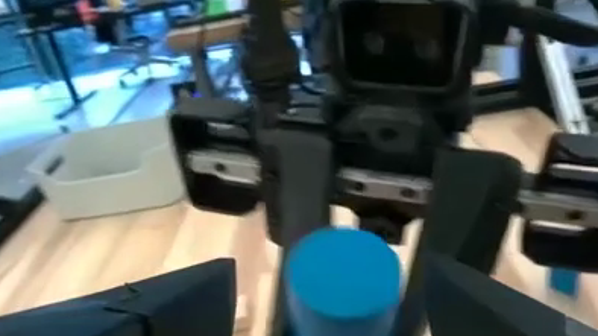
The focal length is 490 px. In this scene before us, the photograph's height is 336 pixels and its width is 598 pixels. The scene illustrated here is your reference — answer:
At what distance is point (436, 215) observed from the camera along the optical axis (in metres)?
0.164

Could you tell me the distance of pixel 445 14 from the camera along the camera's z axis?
0.523 feet

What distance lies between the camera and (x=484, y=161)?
16.7 centimetres

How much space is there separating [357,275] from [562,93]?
60.1 centimetres

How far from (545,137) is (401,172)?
0.498 meters

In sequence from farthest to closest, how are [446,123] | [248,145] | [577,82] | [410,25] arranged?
[577,82], [248,145], [446,123], [410,25]

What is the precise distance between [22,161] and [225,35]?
7.399ft

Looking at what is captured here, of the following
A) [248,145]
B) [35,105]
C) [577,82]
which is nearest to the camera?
[248,145]

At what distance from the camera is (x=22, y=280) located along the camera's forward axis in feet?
1.745

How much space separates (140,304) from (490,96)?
72.8 cm

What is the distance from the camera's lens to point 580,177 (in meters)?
0.178

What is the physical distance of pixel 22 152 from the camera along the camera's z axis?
3.538 meters

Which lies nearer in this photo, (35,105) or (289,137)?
(289,137)

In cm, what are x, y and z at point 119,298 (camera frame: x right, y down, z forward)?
(-2.6, 1.9, 6.9)

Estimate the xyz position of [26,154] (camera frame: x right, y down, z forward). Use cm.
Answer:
(-197.0, -9.8, 348.3)

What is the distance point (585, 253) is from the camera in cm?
19.5

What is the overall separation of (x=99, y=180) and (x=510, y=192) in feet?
1.789

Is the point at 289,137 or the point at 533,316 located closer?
the point at 533,316

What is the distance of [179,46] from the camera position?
6.384ft

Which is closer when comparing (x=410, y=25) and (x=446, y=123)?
(x=410, y=25)

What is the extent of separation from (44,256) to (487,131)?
581 millimetres

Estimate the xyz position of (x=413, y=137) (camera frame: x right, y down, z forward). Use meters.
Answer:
(0.042, -0.011, 0.185)

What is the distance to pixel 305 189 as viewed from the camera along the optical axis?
176mm
